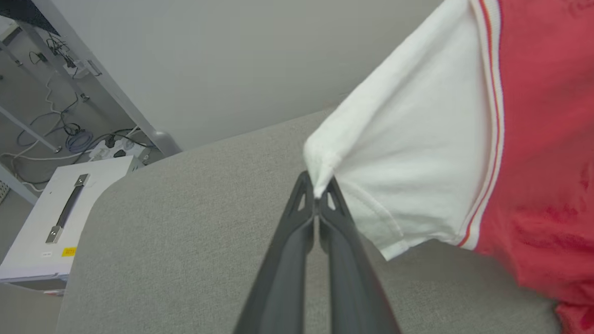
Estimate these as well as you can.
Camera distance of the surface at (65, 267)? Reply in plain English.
The depth is 0.557 m.
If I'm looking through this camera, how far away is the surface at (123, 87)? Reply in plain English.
That's 0.544 m.
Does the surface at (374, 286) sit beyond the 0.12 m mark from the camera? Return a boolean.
False
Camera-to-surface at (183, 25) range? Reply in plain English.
0.475 m.
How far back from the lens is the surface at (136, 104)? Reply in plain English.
Roughly 0.585 m.
